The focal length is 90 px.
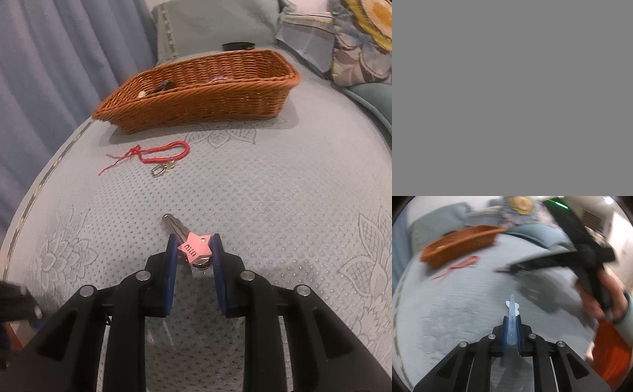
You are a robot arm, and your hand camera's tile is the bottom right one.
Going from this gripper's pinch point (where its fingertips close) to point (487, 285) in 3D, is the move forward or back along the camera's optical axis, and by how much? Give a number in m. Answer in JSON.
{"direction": "forward", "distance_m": 0.035}

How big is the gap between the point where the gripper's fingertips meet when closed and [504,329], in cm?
4.4

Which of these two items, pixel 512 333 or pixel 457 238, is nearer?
pixel 512 333

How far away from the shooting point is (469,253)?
249 mm

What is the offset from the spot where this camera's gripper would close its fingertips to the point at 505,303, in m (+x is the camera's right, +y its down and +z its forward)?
(-0.011, -0.022, 0.013)

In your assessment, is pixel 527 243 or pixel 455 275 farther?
pixel 527 243

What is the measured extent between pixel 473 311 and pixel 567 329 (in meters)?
0.151

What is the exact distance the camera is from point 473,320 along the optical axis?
123 mm

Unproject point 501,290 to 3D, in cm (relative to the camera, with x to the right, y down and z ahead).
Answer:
(-1.8, -0.8, 15.9)

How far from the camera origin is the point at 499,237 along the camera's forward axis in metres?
0.386

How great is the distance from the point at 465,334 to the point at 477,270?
0.136m

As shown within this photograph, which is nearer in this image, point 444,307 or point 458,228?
point 444,307

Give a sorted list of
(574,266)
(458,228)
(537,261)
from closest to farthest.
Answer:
1. (574,266)
2. (537,261)
3. (458,228)

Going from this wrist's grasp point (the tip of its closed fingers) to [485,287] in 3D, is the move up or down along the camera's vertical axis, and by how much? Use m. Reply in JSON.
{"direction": "up", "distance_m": 0.049}

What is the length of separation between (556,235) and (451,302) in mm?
559

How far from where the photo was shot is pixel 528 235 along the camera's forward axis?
39.4 centimetres

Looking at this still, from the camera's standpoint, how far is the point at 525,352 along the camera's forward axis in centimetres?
6.0

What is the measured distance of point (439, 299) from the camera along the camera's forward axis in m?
0.138

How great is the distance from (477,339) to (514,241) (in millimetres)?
390

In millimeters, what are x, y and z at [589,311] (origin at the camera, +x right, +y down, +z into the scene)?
(132, 28, 116)

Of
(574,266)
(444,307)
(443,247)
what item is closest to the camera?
(574,266)

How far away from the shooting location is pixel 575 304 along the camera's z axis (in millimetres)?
150

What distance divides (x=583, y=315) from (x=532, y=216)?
59.9 centimetres

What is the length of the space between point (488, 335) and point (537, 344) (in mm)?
42

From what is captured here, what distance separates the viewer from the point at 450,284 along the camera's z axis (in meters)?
0.163

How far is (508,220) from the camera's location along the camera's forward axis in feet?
1.282

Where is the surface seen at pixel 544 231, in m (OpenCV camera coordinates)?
(0.174, -0.343, 0.381)
